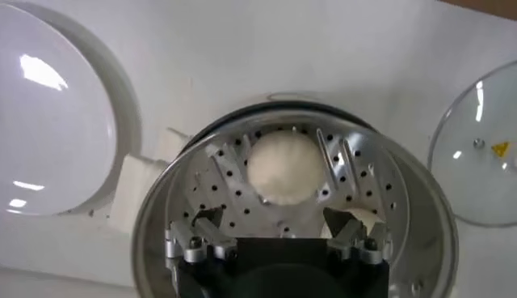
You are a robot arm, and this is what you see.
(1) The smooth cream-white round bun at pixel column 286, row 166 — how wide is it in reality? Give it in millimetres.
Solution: 75 millimetres
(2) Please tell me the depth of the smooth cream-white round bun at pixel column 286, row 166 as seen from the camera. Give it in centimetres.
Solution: 24.1 centimetres
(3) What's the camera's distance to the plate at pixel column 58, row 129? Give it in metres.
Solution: 0.416 metres
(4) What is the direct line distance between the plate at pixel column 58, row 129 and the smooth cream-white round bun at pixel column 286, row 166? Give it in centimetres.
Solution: 39.0 centimetres
